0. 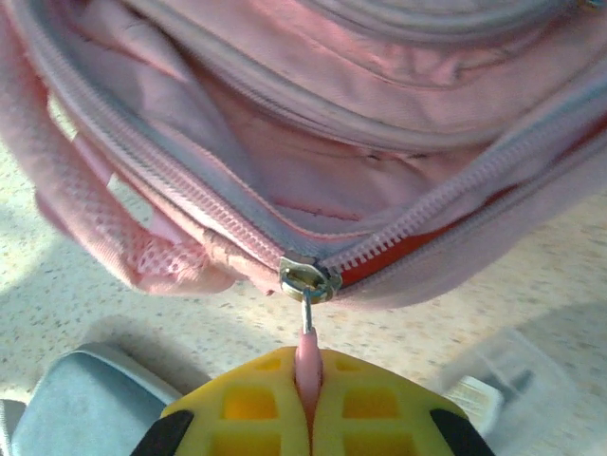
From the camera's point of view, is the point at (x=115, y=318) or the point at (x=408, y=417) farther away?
the point at (x=115, y=318)
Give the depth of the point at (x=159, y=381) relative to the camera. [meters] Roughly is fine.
0.22 m
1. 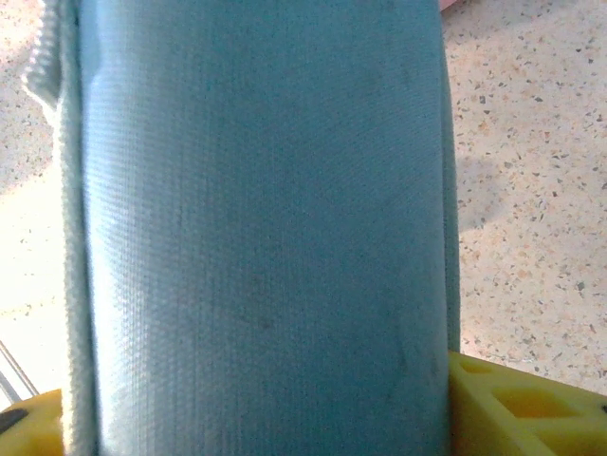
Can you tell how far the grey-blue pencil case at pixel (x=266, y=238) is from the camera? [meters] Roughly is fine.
0.06 m
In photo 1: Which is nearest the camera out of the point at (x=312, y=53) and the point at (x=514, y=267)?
the point at (x=312, y=53)
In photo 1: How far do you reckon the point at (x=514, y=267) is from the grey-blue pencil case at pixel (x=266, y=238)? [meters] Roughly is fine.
0.18 m
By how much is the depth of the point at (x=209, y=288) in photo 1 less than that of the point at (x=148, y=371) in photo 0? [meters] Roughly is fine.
0.17 m
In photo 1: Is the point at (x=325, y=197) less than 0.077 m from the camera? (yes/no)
yes
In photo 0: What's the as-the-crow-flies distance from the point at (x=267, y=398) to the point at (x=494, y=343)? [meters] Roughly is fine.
0.16 m
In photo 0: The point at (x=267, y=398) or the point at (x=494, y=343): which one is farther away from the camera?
the point at (x=494, y=343)
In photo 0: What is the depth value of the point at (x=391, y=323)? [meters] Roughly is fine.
0.21 m
